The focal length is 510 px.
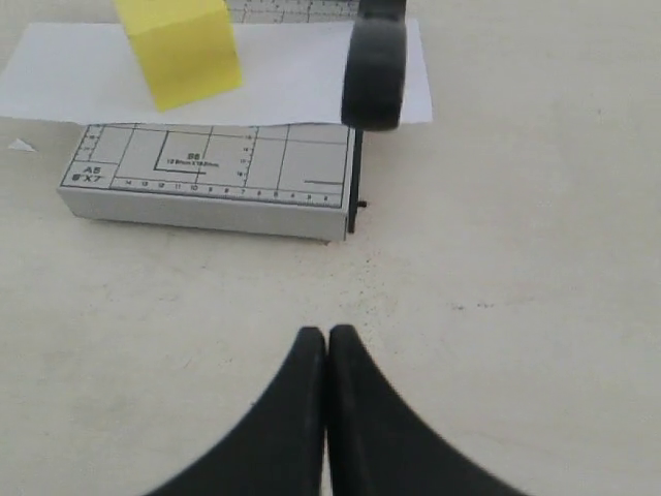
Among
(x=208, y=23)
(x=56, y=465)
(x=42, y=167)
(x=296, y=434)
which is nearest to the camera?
(x=296, y=434)

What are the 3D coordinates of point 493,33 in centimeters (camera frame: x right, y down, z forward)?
(14.1, -16.6, 44.2)

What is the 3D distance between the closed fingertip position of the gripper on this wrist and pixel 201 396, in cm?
18.3

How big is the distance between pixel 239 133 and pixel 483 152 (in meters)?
0.175

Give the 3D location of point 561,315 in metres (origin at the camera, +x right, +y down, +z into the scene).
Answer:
(0.136, 0.053, 0.301)

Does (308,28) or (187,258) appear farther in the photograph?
(308,28)

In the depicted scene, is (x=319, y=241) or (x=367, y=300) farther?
(x=319, y=241)

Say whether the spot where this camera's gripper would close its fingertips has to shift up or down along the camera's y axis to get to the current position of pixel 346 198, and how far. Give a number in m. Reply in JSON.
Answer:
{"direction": "up", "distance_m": 0.048}

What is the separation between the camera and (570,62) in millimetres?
419

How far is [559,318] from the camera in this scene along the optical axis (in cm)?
30.0

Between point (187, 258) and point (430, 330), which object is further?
point (187, 258)

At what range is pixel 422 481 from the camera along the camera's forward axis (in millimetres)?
62

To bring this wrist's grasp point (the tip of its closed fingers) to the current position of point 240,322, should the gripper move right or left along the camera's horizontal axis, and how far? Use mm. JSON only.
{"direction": "left", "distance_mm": 52}

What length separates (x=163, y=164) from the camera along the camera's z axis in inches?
12.57

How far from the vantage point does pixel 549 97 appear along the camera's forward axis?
1.305 ft

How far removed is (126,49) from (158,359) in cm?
23.0

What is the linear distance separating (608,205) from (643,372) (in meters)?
0.113

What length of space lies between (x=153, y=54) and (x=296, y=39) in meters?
0.116

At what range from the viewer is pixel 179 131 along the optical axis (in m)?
0.334

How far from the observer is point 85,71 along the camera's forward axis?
36.5cm

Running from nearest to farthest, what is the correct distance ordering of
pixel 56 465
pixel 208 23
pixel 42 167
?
1. pixel 56 465
2. pixel 208 23
3. pixel 42 167

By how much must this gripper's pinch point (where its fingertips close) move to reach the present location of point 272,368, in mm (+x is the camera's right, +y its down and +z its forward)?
(-32, 48, 166)

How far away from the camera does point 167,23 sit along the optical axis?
299 mm

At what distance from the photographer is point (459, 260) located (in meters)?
0.322

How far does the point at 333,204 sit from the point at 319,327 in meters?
0.073

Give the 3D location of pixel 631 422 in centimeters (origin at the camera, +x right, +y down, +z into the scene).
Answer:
(15.8, 10.3, 26.9)

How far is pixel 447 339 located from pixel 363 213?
100 millimetres
